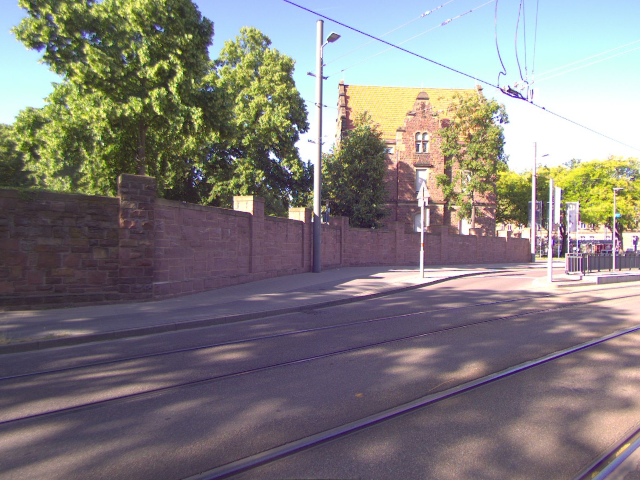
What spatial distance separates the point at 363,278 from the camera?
562 inches

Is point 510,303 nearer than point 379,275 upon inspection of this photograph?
Yes

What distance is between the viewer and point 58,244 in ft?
26.8

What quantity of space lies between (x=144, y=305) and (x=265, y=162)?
27.6 metres

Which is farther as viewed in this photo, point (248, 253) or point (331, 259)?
point (331, 259)

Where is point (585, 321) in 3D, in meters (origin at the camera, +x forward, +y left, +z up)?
(7.82, -5.28, -1.56)

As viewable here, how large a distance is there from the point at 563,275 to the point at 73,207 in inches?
732

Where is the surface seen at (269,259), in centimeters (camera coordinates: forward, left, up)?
(1426, 184, -67)

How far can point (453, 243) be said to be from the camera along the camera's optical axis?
94.3 feet

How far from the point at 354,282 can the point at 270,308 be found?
5118 millimetres

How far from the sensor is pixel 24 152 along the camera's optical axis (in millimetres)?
16873

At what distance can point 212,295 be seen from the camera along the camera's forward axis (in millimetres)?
9693

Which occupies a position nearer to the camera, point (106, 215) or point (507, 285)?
point (106, 215)

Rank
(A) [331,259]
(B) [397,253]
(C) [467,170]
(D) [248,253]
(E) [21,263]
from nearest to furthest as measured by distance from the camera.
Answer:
1. (E) [21,263]
2. (D) [248,253]
3. (A) [331,259]
4. (B) [397,253]
5. (C) [467,170]

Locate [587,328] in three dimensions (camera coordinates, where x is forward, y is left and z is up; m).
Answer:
(7.23, -4.92, -1.56)

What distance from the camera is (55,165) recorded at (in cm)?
1445

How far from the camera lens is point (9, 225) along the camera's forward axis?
25.4 ft

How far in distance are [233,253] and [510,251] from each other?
2973cm

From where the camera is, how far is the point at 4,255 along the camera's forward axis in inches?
303

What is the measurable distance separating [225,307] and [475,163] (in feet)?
112

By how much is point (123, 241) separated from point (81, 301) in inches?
57.6

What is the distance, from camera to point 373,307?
927 cm

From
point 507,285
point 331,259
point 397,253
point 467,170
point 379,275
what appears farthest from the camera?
point 467,170
